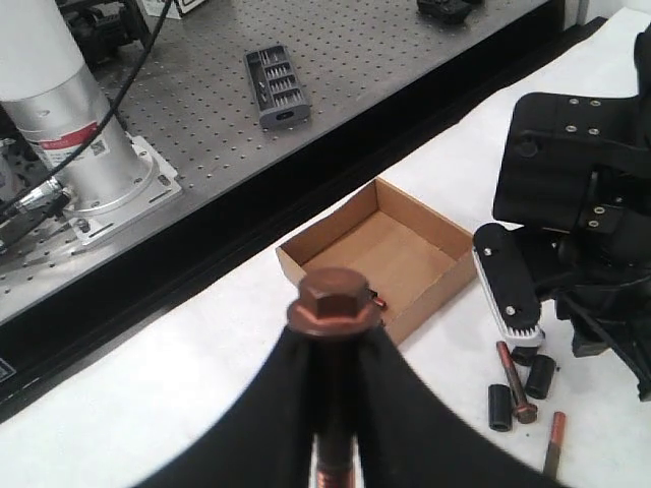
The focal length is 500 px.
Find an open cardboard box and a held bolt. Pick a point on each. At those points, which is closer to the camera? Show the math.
Open cardboard box: pixel (431, 291), depth ≈ 46.2 cm
Held bolt: pixel (327, 302), depth ≈ 10.0 cm
Depths: 10.0 < 46.2
Closer to the camera: held bolt
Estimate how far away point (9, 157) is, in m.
0.639
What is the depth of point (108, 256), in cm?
54.7
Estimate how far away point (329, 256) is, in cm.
56.1
